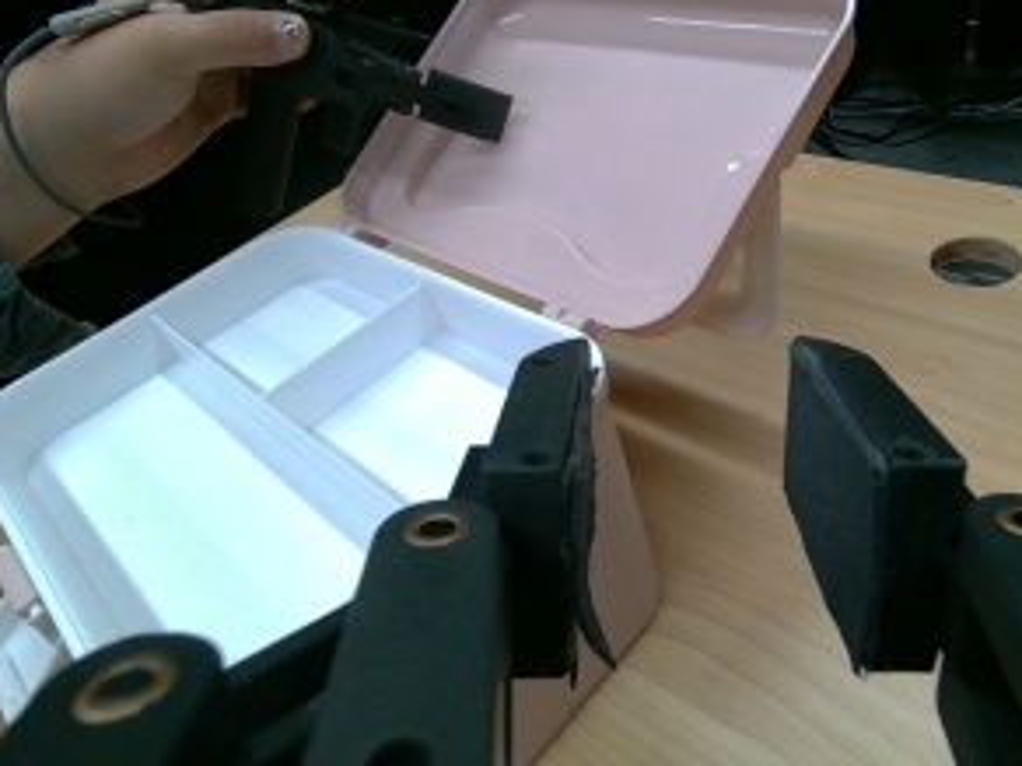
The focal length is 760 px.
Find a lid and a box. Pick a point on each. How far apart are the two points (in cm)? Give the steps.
Lid: at (670, 61), depth: about 34.5 cm
Box: at (204, 452), depth: about 28.2 cm
Gap across the image: about 24.5 cm
Depth gap = 34.5 - 28.2 = 6.3 cm
Total distance = sqrt(gap across the image^2 + depth gap^2) = sqrt(24.5^2 + 6.3^2) = 25.3 cm
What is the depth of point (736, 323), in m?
0.351
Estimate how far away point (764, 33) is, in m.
0.323
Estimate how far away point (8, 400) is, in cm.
29.0
